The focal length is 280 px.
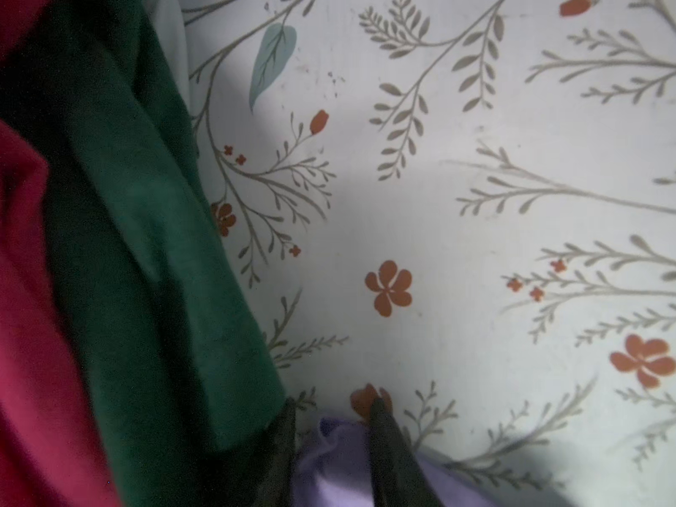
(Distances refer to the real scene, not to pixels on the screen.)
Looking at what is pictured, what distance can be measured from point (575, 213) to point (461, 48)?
0.062m

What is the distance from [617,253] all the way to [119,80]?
0.151 metres

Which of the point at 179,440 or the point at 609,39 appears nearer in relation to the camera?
the point at 179,440

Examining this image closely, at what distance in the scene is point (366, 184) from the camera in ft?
0.336

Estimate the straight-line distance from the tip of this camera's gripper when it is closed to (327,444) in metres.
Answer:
0.012

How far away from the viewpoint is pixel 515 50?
95 millimetres

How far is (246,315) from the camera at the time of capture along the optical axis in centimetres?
7.4

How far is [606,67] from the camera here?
0.090 meters

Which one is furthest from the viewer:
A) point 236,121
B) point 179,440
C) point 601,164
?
point 236,121

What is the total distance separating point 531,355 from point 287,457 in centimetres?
7.9

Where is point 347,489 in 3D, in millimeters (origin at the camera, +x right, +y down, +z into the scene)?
(3, 73, 94)

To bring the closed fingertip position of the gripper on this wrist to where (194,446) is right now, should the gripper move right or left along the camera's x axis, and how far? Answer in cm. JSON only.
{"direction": "left", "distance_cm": 3.3}

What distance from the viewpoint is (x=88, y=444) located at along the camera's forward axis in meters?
0.057

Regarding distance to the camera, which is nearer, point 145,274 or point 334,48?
point 145,274

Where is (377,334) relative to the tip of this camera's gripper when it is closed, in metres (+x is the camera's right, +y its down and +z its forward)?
(0.017, -0.024, 0.005)

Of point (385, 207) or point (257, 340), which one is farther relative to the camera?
point (385, 207)

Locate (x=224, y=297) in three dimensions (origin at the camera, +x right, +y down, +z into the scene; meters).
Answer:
(-0.030, 0.011, 0.074)

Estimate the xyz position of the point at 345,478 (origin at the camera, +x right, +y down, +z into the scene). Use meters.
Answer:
(0.002, 0.070, 0.095)

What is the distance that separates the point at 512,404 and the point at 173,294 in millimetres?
105

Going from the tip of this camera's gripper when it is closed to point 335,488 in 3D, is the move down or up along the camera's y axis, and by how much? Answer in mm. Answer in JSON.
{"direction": "down", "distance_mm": 23}

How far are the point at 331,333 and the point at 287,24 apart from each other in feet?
0.370

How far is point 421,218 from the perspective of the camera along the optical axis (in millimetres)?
98

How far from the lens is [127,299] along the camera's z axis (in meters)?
0.068

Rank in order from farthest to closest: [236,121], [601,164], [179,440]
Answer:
[236,121] → [601,164] → [179,440]

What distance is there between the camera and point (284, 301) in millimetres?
106

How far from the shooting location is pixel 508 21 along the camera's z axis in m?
0.096

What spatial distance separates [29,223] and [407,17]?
0.124 meters
